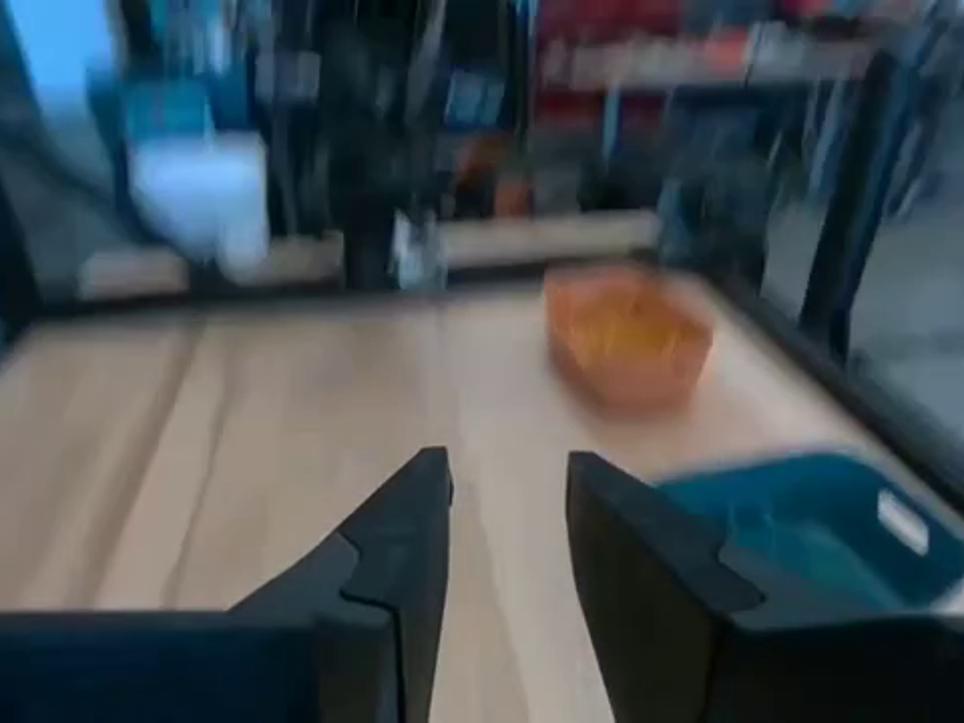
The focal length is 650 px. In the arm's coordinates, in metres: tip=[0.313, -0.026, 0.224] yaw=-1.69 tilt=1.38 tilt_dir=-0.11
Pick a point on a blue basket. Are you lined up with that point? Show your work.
Blue basket: pixel (806, 509)
Spot straight below the gripper: below the picture
Error right in the picture ≈ 0.194 m
Error up in the picture ≈ 0.208 m
Picture right, in the arm's axes = (cos(yaw), sin(yaw)) = (cos(-1.69), sin(-1.69)) = (-0.119, -0.993)
Picture up, in the arm's axes = (-sin(yaw), cos(yaw)) = (0.993, -0.119)
Move = error right × picture right + error up × picture up = 0.194 × (-0.119, -0.993) + 0.208 × (0.993, -0.119) = (0.183, -0.217) m
Goal = tip + move = (0.313, -0.026) + (0.183, -0.217) = (0.496, -0.243) m
Distance to move = √(0.183² + (-0.217)²) = 0.284 m
Lined up (within 0.02 m)? 0.284 ≥ 0.02, so no
